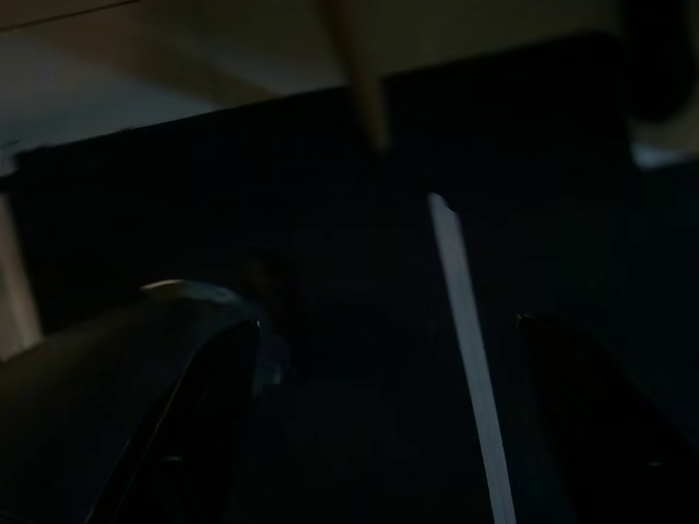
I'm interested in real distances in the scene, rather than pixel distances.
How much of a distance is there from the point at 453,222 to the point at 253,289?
0.267 metres

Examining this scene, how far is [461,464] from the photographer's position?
1.861ft

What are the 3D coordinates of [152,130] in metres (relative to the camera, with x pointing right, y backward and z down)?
(-0.254, -0.562, -0.162)

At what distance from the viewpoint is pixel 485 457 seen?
0.567 m

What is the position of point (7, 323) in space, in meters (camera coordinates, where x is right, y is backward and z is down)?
(-0.444, -0.566, 0.087)

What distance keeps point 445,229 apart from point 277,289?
8.86 inches

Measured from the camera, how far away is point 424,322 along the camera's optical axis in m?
0.563

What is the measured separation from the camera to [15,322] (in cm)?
56.6

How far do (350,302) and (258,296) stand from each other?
11.7 cm

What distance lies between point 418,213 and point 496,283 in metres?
0.134

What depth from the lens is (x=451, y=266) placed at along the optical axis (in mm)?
560

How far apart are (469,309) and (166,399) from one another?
52.3 cm

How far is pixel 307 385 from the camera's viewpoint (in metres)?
0.560

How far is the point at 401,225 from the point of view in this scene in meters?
0.559

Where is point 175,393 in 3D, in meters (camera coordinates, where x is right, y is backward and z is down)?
(-0.030, -0.076, 0.024)

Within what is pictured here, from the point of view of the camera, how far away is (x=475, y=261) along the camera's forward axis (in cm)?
56.1

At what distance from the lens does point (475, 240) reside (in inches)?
22.06

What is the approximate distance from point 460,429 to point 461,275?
19.9 cm
